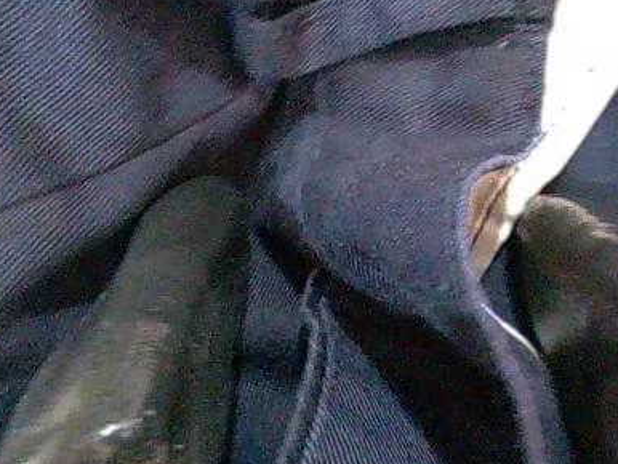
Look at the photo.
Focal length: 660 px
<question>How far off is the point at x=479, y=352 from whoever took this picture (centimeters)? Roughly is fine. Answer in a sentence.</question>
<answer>Looking through the camera, the point at x=479, y=352 is about 8 centimeters away.</answer>
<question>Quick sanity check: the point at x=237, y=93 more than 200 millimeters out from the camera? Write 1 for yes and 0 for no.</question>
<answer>0</answer>
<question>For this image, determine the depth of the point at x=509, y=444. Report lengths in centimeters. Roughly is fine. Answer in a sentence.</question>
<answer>The camera sees the point at x=509, y=444 at a depth of 7 centimeters.</answer>
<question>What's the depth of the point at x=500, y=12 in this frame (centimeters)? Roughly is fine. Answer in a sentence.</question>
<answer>Along the camera's viewing axis, the point at x=500, y=12 is 10 centimeters out.</answer>
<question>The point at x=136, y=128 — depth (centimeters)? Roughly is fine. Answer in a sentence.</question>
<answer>The camera is separated from the point at x=136, y=128 by 9 centimeters.</answer>
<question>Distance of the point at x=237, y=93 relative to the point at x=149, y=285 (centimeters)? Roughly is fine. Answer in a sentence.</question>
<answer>The Euclidean distance from the point at x=149, y=285 to the point at x=237, y=93 measures 5 centimeters.</answer>
